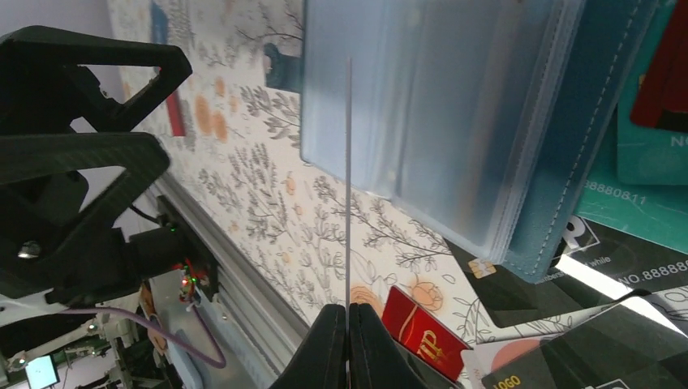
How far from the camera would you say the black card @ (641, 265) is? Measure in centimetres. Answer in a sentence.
The depth of the black card @ (641, 265) is 11.1cm.
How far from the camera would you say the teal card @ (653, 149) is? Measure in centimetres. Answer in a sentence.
The depth of the teal card @ (653, 149) is 9.8cm.
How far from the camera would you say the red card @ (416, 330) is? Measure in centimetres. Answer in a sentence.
The depth of the red card @ (416, 330) is 19.4cm.
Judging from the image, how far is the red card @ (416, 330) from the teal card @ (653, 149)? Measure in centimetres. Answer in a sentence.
Going straight from the red card @ (416, 330) to the teal card @ (653, 149) covers 13.9cm.
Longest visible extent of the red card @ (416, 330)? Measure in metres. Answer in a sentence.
Lengthwise, the red card @ (416, 330) comes in at around 0.052m.
